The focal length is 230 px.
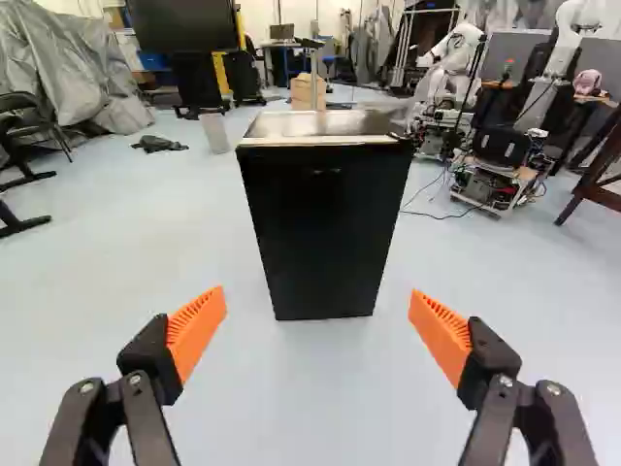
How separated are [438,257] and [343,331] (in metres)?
0.769

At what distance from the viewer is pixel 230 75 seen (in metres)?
4.631

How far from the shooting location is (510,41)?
2.453 metres

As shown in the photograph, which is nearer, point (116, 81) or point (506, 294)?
point (506, 294)

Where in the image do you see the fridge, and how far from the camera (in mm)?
(322, 227), 742 mm

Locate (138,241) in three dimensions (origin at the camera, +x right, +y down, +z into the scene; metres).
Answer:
(-1.223, -0.003, 1.535)

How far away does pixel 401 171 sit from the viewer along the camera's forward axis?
63.4 centimetres

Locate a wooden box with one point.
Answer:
(308, 90)

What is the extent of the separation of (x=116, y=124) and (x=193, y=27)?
185.9 centimetres

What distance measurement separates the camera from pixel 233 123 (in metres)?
3.819

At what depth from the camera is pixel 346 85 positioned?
6.868 meters

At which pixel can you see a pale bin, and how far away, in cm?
(216, 134), 262.0 cm

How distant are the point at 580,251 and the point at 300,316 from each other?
1.841 meters

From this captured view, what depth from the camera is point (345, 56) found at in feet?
23.608

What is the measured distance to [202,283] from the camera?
125.6 cm

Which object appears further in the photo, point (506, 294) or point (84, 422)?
point (506, 294)

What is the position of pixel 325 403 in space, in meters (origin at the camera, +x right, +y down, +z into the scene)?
(0.016, 0.584, 0.834)

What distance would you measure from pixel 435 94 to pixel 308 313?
249.4 cm

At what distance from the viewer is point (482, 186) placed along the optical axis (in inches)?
65.75

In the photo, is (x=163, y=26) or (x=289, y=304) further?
(x=163, y=26)
